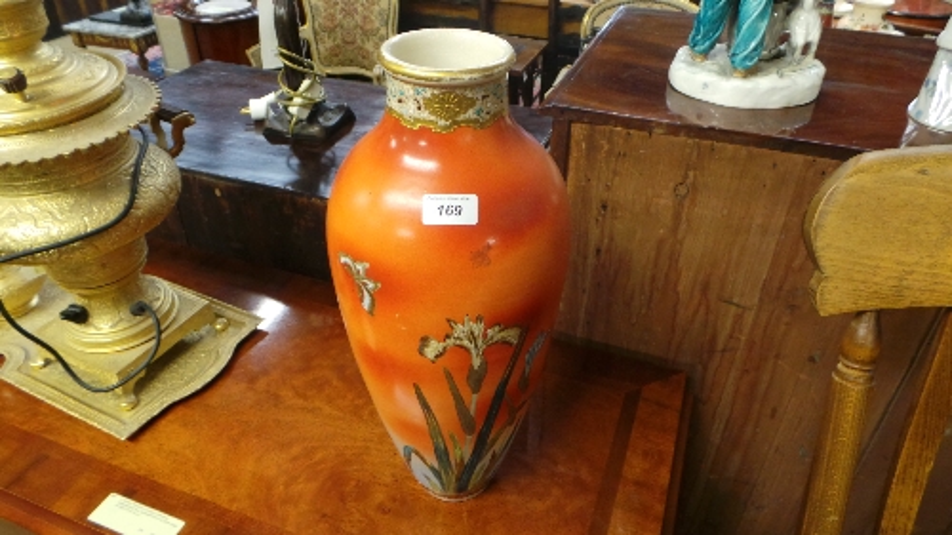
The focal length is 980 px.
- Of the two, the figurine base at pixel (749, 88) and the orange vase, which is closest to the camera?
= orange vase
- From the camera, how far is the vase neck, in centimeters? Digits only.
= 74
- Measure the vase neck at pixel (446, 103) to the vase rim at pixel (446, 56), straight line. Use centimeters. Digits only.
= 8
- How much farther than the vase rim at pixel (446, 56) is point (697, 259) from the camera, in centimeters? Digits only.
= 18
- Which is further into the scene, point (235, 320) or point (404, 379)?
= point (235, 320)
